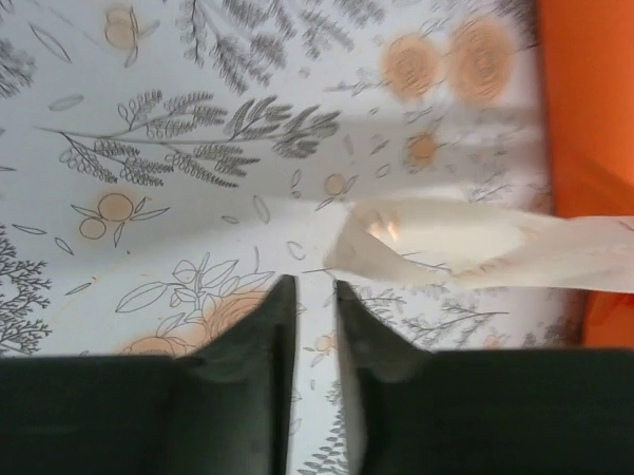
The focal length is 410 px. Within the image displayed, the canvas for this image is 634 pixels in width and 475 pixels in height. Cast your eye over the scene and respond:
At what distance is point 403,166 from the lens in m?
0.20

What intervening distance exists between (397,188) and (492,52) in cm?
8.5

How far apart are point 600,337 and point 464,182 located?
0.473 ft

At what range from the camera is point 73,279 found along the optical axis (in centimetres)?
15.1

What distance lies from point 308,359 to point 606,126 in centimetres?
18.3

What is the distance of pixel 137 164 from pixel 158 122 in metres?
0.02

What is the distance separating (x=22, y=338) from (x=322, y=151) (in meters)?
0.14

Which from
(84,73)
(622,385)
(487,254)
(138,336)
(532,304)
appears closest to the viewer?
(622,385)

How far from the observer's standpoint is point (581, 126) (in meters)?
0.21

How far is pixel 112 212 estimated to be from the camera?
5.95 inches

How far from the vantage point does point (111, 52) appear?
140 mm

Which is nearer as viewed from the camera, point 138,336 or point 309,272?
point 138,336

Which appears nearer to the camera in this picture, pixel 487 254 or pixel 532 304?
pixel 487 254

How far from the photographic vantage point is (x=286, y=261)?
7.23 inches

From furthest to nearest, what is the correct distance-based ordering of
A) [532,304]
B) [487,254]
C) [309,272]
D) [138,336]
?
[532,304]
[487,254]
[309,272]
[138,336]

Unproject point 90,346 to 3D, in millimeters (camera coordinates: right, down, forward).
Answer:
(-88, 42, 158)

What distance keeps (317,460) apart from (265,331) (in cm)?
15.5

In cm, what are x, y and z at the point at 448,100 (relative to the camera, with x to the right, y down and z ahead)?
(6.4, -6.6, 20.0)

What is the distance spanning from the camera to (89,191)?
0.15m

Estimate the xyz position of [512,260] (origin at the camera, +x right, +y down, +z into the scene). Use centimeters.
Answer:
(10.3, 1.2, 21.9)

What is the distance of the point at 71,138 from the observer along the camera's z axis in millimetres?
141

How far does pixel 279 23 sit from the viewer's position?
0.16m

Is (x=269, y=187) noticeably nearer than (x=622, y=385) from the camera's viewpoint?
No
